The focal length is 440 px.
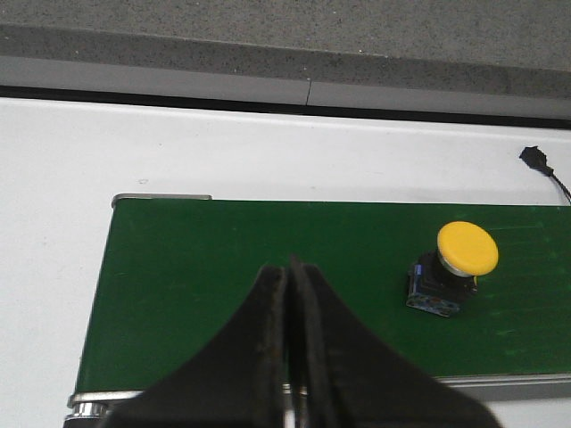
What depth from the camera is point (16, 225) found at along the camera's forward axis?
0.405m

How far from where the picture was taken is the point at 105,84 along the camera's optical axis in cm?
51.0

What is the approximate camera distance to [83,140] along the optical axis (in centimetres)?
48.0

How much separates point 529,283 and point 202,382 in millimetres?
359

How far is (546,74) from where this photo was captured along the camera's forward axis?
0.506 m

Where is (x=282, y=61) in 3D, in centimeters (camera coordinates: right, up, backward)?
(-0.4, 14.6, -48.1)

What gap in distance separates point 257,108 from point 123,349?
0.352 m

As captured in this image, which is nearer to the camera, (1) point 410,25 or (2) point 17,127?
(2) point 17,127

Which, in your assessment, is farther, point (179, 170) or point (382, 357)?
point (179, 170)

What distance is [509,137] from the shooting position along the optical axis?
0.567 meters

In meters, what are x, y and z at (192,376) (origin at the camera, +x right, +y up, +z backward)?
(-0.014, -0.027, -0.064)

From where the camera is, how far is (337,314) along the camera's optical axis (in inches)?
3.50

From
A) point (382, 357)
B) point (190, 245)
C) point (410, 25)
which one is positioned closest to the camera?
point (382, 357)

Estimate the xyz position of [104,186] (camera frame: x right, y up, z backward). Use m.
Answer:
(-0.184, 0.008, -0.445)

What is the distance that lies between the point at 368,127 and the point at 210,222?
276mm

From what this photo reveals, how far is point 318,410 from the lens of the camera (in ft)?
0.221

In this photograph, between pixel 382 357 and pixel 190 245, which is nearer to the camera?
pixel 382 357

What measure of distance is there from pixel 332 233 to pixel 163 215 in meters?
0.138

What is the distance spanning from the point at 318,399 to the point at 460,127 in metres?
0.561

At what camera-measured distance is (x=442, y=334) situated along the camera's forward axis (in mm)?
318

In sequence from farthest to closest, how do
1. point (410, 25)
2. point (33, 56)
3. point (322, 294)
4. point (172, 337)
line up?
1. point (410, 25)
2. point (33, 56)
3. point (172, 337)
4. point (322, 294)

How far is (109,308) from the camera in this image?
0.992ft

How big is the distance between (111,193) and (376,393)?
1.396 feet
